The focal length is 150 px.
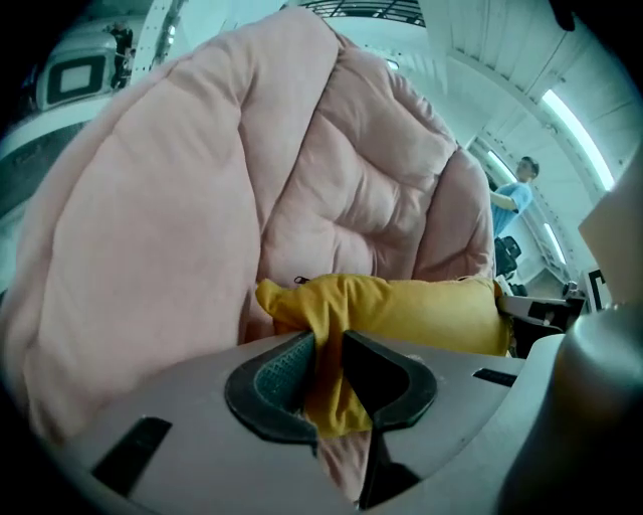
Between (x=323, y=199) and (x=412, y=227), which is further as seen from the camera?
(x=412, y=227)

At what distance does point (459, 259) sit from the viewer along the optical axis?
0.295 m

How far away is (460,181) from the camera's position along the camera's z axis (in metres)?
0.294

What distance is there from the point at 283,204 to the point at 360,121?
198 mm

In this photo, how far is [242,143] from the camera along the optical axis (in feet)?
0.398

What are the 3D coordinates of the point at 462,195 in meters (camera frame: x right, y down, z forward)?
(0.344, -0.154, 0.291)

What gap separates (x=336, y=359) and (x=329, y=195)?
22.8cm

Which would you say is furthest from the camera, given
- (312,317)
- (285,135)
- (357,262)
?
(357,262)

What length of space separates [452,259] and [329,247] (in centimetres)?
30.2

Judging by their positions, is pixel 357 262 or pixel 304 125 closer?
pixel 304 125

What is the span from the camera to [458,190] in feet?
0.973

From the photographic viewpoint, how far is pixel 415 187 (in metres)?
0.306

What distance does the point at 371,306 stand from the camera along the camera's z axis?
0.105 metres

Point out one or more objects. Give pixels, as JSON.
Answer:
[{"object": "mustard-yellow fabric cushion", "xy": [427, 310]}]

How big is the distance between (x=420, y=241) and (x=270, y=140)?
0.370 meters

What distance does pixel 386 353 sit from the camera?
6.4cm

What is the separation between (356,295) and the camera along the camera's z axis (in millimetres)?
107

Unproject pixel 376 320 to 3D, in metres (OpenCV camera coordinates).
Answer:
(0.036, 0.046, 0.102)
